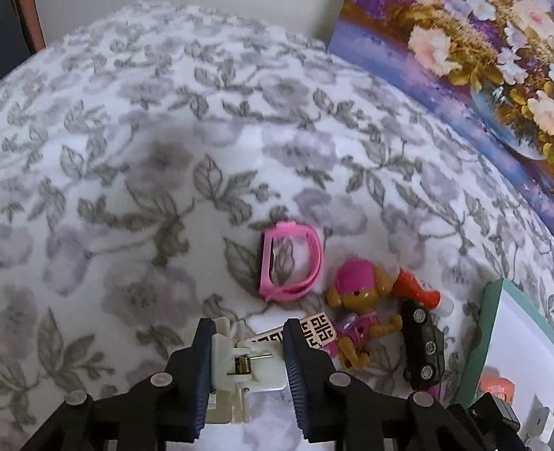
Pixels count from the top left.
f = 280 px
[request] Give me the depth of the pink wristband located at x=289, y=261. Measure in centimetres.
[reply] About 22.3 centimetres.
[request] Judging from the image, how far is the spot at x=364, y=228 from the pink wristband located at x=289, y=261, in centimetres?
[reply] About 7.9 centimetres.
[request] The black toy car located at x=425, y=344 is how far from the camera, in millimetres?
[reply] About 177 millimetres.
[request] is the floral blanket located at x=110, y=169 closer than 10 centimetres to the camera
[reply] No.
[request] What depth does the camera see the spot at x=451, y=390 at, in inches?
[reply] About 7.6 inches.
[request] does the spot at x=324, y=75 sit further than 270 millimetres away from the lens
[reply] Yes.
